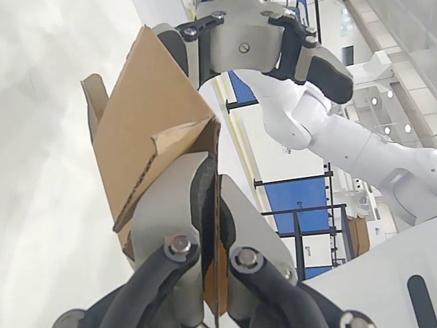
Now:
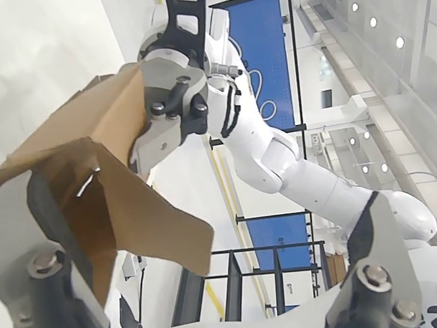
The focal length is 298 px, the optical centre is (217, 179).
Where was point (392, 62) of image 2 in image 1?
[419, 14]
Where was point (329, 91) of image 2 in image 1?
[350, 48]
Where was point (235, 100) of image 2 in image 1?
moved
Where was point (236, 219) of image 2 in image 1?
[254, 183]
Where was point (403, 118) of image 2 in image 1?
[430, 75]
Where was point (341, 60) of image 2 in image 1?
[364, 13]
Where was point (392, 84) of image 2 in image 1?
[419, 38]
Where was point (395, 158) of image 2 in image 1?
[419, 118]
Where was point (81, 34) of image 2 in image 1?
out of view
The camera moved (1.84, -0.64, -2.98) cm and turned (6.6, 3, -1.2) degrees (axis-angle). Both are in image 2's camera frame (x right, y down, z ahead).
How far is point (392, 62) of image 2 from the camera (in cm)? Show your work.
Same point in image 1: (419, 14)
Lens distortion: too large to triangulate
Depth ≈ 546.5 cm
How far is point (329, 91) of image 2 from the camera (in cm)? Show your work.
Same point in image 1: (350, 48)
Lens distortion: small
Without the rotation = (350, 48) rotated by (-6.6, -3, 1.2) degrees = (329, 92)
Parallax in y = 92 − 91 = 1 px, too small to triangulate
Depth ≈ 628.7 cm
